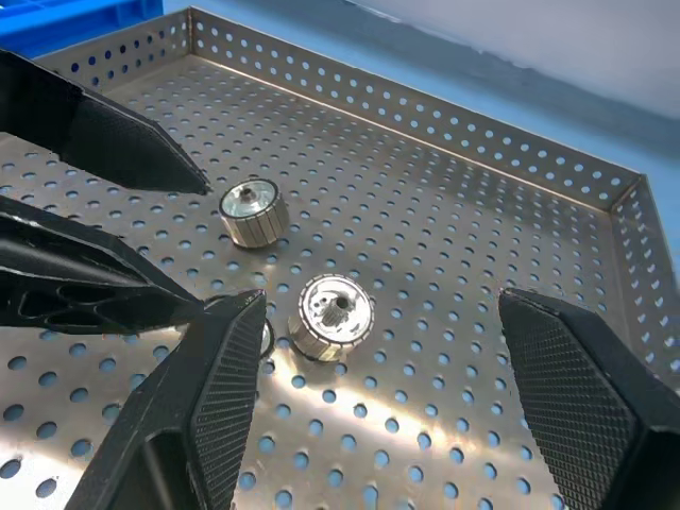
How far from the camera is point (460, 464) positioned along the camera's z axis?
0.616 ft

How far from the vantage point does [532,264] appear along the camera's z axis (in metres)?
0.293

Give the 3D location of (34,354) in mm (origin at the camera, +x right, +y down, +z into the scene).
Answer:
(-129, 43, 180)

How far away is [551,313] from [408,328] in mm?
154

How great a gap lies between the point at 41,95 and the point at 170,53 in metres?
0.264

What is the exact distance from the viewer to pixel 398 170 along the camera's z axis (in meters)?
0.334

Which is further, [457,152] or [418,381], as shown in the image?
[457,152]

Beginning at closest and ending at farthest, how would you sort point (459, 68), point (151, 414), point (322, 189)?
1. point (151, 414)
2. point (322, 189)
3. point (459, 68)

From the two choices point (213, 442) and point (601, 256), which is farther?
point (601, 256)

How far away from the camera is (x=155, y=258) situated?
0.748 ft

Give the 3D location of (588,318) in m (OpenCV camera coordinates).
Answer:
(0.048, 0.012, 0.079)

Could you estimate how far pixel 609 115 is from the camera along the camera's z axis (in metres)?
0.518

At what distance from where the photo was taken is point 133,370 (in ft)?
0.607

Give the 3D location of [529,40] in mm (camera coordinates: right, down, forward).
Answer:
(246, -269, 522)

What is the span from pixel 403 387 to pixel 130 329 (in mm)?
137

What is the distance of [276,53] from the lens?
366 millimetres

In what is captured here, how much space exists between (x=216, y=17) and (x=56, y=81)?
0.267m

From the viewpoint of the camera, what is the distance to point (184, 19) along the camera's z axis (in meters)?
0.367

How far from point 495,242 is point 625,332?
9.6 cm

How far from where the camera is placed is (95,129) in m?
0.153

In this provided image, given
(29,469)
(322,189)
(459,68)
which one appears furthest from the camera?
(459,68)

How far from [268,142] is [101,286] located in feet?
0.795

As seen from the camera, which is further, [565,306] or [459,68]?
[459,68]
